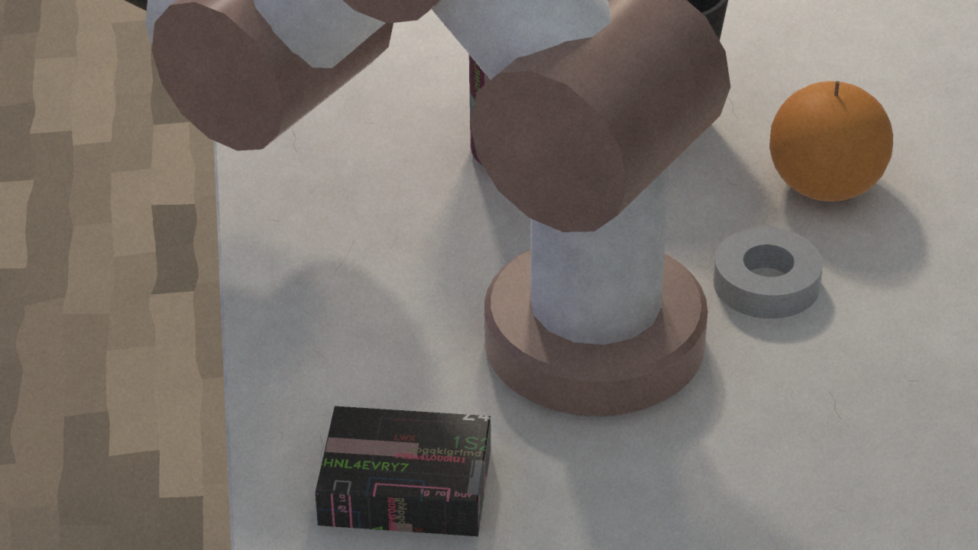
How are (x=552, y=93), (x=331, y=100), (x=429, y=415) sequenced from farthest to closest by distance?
(x=331, y=100)
(x=429, y=415)
(x=552, y=93)

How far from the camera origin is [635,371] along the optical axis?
4.364 feet

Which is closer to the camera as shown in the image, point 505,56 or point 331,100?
point 505,56

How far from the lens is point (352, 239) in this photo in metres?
1.48

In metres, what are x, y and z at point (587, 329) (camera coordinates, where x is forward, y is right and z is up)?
(1.340, 0.058, -0.032)

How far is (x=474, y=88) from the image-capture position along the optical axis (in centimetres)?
149.8

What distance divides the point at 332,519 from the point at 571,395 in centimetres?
16.2

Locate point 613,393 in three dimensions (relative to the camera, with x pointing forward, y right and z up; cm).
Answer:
(133.4, 7.3, -6.9)

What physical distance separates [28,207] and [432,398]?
1327 millimetres

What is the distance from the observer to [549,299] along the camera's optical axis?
134.0 cm

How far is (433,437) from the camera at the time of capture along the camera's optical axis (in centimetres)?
129.7

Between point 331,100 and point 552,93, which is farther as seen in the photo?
point 331,100

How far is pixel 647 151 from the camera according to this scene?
1.24m

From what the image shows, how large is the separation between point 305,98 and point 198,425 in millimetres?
984

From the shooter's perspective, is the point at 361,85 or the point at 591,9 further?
the point at 361,85

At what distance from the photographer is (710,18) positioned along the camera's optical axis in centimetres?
149.0

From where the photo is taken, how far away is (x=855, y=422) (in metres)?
1.34

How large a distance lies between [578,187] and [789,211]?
29.0 cm

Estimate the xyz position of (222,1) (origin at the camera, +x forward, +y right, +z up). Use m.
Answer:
(1.355, -0.157, 0.162)

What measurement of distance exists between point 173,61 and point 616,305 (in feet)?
1.02

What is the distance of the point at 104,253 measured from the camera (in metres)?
2.52

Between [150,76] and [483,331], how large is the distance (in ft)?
4.80

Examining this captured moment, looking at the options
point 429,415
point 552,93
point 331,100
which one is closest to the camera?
point 552,93
